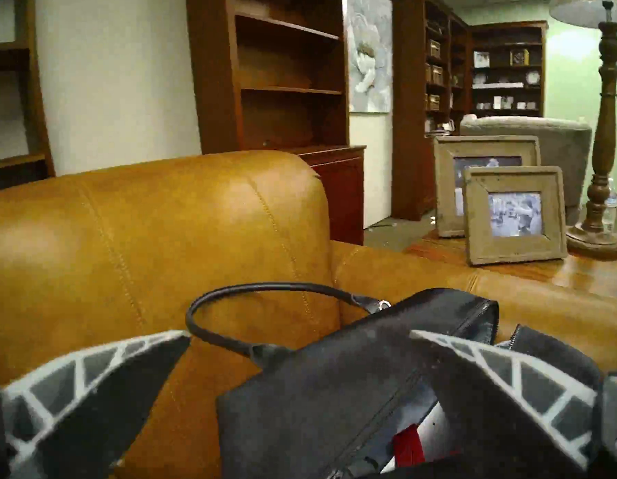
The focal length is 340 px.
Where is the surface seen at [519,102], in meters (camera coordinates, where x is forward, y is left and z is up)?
(3.899, -2.631, 1.706)

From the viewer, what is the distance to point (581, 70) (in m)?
3.347

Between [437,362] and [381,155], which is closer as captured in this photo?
[437,362]

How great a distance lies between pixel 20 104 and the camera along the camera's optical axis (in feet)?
3.453

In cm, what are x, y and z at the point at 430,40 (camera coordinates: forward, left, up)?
(317.8, -123.1, 199.2)

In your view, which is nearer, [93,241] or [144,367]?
[144,367]

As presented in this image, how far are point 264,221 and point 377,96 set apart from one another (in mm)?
2725

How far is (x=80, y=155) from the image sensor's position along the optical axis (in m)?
1.264

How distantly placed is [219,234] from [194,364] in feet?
0.685

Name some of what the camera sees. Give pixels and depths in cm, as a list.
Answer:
- bag [313,411]: 22.6 cm

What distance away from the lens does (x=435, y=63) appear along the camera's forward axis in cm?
334.6

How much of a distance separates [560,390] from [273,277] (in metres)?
0.541

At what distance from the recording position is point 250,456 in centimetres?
20.0

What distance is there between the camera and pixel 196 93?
159.6 centimetres

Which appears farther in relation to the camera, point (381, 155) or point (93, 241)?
point (381, 155)

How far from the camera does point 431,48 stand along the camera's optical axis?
3.182 metres

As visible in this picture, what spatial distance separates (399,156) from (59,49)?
291.8 centimetres

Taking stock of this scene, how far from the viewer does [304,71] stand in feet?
7.098
